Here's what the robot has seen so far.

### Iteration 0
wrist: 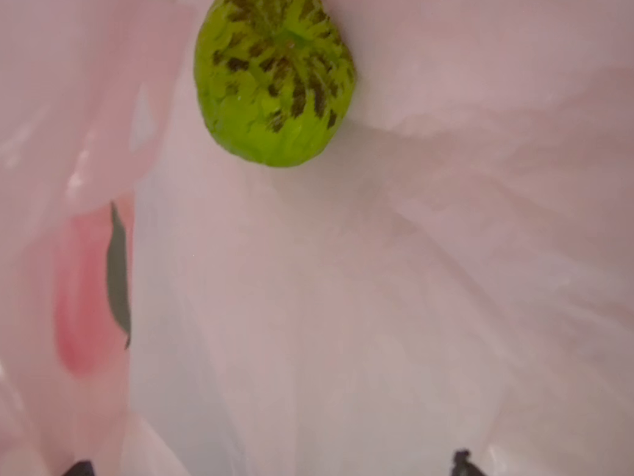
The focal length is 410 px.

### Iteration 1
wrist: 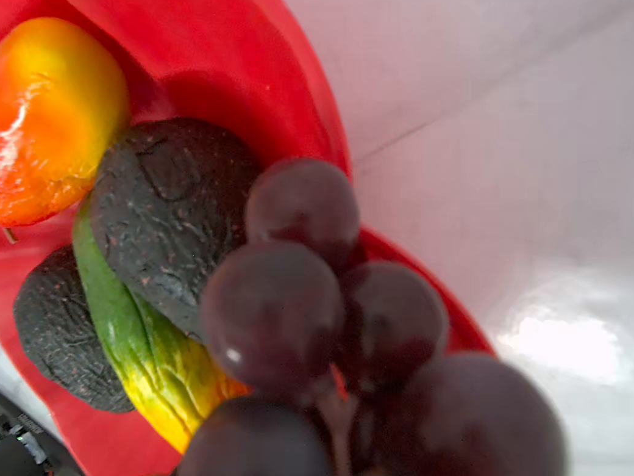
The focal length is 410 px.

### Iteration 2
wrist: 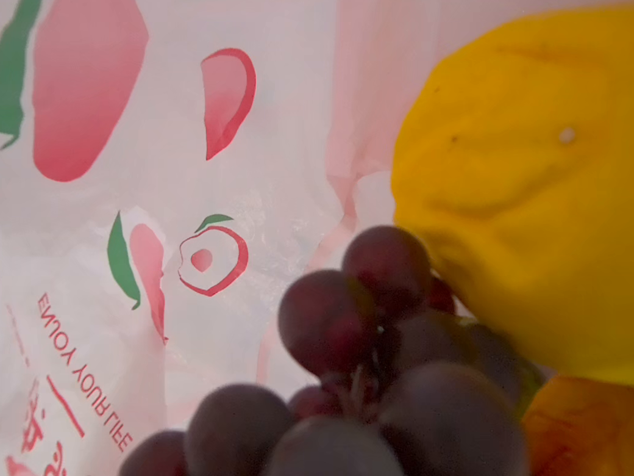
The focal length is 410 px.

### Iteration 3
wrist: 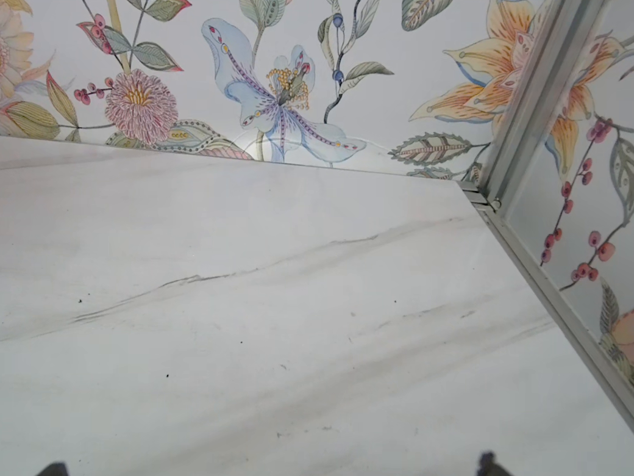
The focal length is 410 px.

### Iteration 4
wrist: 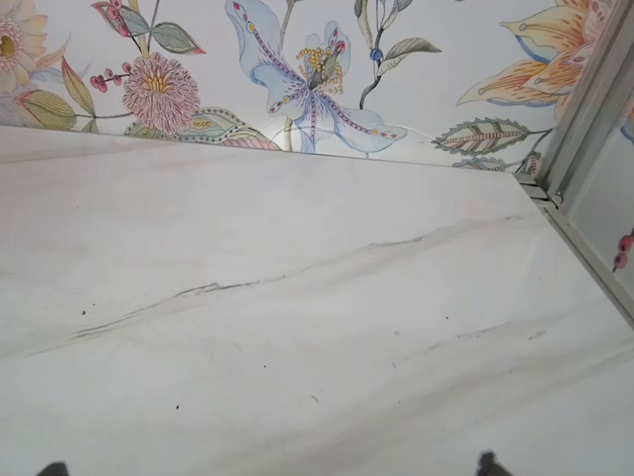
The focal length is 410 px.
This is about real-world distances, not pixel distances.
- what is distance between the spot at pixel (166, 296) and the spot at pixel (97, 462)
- 10.7 cm.
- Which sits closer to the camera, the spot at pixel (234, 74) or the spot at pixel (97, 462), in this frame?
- The spot at pixel (97, 462).
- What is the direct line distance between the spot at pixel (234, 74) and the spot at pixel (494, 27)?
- 27.6 cm.
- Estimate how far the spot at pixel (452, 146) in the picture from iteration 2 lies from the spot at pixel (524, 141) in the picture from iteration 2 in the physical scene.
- 1.5 cm.
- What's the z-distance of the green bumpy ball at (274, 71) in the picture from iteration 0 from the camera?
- 15.0 cm.
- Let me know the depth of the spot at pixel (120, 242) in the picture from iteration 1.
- 11.8 cm.
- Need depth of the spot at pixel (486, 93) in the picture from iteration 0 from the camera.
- 14.5 cm.
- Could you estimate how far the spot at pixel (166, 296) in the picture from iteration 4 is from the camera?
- 26.5 cm.
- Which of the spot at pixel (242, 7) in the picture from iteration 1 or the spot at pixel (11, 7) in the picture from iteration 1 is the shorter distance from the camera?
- The spot at pixel (242, 7) in the picture from iteration 1.
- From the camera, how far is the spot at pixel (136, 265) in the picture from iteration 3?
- 31.5 cm.
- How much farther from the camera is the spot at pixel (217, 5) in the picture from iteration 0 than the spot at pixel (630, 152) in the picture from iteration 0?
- 3.3 cm.
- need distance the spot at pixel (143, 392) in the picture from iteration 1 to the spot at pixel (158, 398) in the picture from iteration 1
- 0.7 cm.
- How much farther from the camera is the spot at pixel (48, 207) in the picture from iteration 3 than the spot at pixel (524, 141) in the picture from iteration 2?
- 27.0 cm.
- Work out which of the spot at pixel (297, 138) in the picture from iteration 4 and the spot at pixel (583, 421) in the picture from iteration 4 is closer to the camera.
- The spot at pixel (583, 421) in the picture from iteration 4.
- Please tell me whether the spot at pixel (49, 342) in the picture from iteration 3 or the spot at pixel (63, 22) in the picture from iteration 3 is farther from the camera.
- The spot at pixel (63, 22) in the picture from iteration 3.
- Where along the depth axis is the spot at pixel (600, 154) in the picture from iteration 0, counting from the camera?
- 12.7 cm.
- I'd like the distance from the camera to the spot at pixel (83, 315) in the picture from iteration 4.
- 24.1 cm.
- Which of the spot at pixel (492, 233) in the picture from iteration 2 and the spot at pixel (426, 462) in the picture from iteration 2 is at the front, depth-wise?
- The spot at pixel (426, 462) in the picture from iteration 2.
